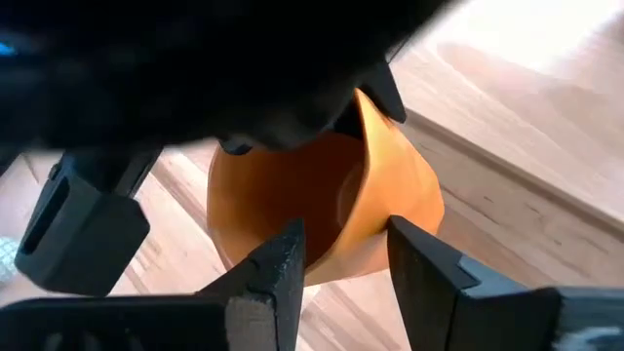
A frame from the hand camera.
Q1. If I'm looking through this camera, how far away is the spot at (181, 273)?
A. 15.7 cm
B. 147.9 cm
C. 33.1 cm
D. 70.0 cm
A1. C

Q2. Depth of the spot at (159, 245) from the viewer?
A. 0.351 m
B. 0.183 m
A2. A

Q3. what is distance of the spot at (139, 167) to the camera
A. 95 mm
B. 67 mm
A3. A

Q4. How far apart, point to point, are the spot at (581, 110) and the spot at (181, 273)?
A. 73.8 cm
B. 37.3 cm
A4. B

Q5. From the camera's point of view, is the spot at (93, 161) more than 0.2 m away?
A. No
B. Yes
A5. A

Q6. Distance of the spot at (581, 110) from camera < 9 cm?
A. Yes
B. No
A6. B

